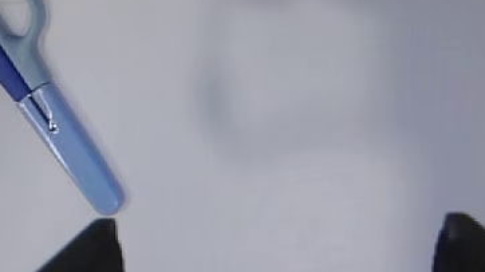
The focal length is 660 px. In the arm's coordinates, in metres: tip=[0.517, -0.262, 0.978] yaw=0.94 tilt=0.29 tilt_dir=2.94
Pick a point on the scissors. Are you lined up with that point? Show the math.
Scissors: pixel (15, 62)
Where the gripper would land: (316, 84)
Error right in the image ≈ -0.143 m
Error up in the image ≈ 0.009 m
Image right, in the arm's axes = (cos(yaw), sin(yaw)) = (cos(0.94), sin(0.94)) = (0.590, 0.808)
Image up, in the arm's axes = (-sin(yaw), cos(yaw)) = (-0.808, 0.590)
Move = error right * image right + error up * image up = -0.143 * (0.590, 0.808) + 0.009 * (-0.808, 0.590) = (-0.092, -0.110) m
New position = tip + move = (0.517, -0.262) + (-0.092, -0.110) = (0.425, -0.372) m
Length of the move = sqrt((-0.092)^2 + (-0.110)^2) = 0.143 m
Lined up (within 0.02 m)? 0.143 >= 0.02, so no
